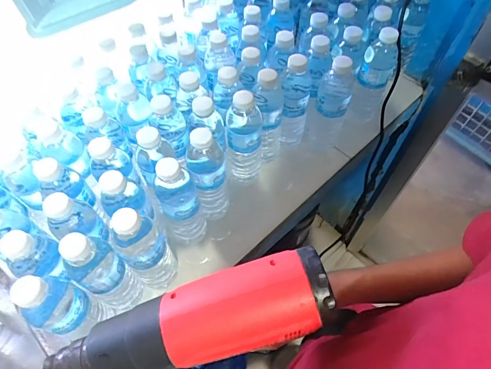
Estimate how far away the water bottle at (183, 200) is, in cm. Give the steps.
Opposite edges: (162, 158), (195, 243)
Real size ≈ 14.2 cm
Apparent size = √((195 - 162)² + (243 - 158)²) = 91 px
Focal length ≈ 340 px
Distance = focal length × real size / apparent size = 340 × 14.2 / 91 = 53.1 cm
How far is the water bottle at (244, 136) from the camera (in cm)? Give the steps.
Opposite edges: (244, 90), (244, 182)
Real size ≈ 16.4 cm
Apparent size = 182 - 90 = 92 px
Distance = focal length × real size / apparent size = 340 × 16.4 / 92 = 60.6 cm
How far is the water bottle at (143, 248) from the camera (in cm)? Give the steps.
Opposite edges: (114, 212), (172, 281)
Real size ≈ 13.3 cm
Apparent size = √((172 - 114)² + (281 - 212)²) = 90 px
Distance = focal length × real size / apparent size = 340 × 13.3 / 90 = 50.2 cm
